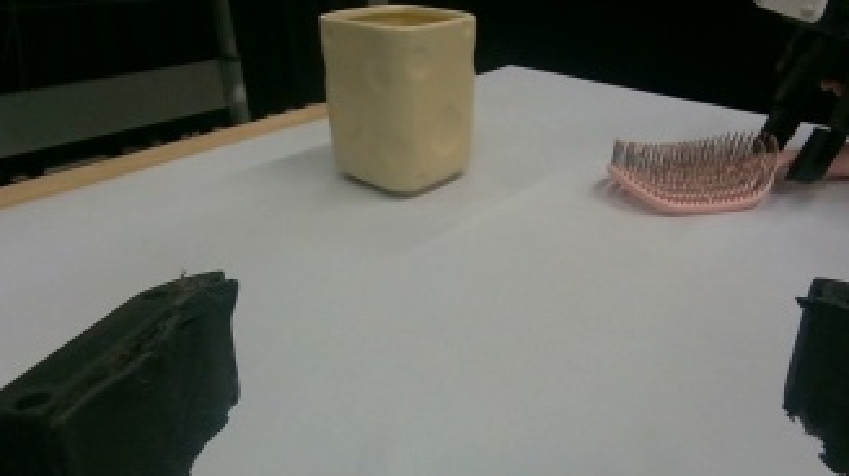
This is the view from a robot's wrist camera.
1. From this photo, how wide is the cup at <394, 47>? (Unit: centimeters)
9.8 cm
